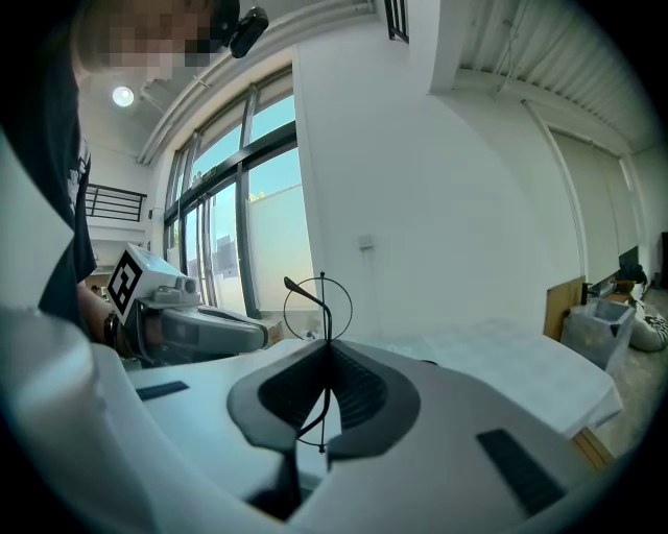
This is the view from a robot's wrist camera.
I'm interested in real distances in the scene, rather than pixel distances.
The distance of point <279, 316> from point <352, 179> is about 1409 millimeters.
Between point <433, 264> and point <276, 321>, the one closer to the camera is point <433, 264>.
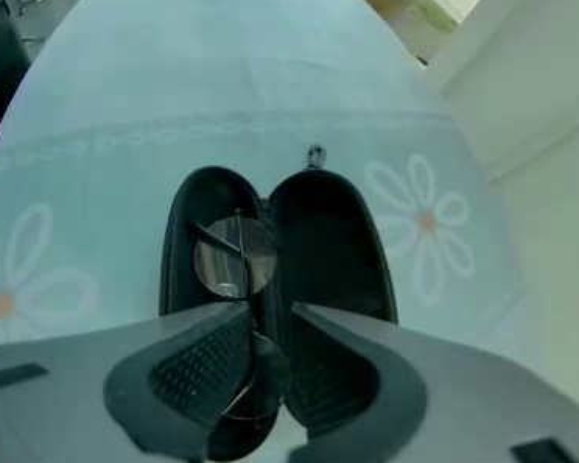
The distance of point <445, 123> from point <433, 258> is about 207 millimeters.
Between point <368, 36> and point <128, 259>, the one closer to the camera is point <128, 259>.
